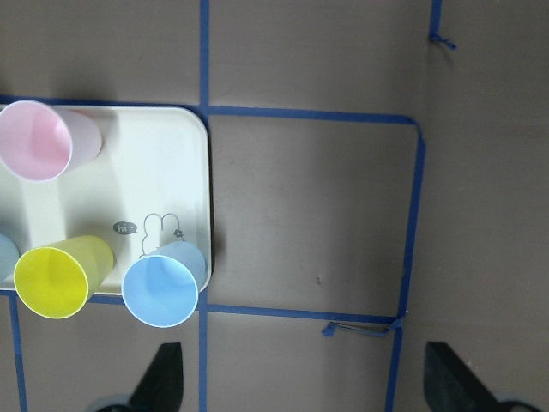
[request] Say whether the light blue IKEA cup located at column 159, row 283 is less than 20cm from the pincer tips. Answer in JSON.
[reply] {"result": false}
